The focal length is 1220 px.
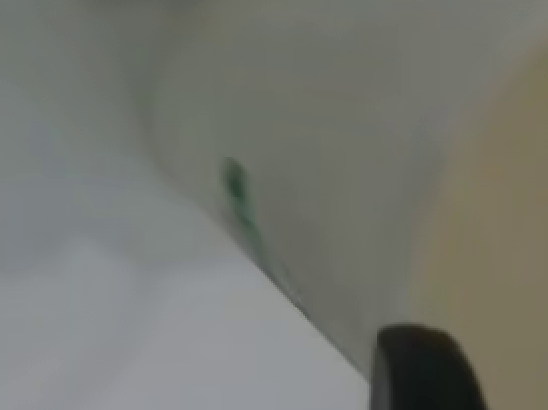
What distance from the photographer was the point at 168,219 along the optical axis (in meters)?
0.281

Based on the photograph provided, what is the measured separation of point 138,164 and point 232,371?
0.060 m

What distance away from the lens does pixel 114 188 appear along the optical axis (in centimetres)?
27.2

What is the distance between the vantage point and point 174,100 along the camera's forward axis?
0.245 metres

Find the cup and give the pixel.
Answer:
[405,245]

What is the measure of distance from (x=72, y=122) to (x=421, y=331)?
15.1 cm

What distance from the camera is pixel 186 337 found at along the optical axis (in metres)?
0.292

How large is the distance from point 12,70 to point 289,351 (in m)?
0.102

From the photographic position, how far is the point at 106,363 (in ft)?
0.931

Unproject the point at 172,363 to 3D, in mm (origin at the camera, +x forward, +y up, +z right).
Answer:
(292, -38, -24)

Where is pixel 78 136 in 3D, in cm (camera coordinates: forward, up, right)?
(26.5, 1.5, -4.3)

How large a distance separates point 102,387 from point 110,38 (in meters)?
0.082

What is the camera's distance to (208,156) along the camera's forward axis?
0.732ft

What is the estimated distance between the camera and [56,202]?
26.7 centimetres

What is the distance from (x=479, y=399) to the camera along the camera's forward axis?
11.2cm
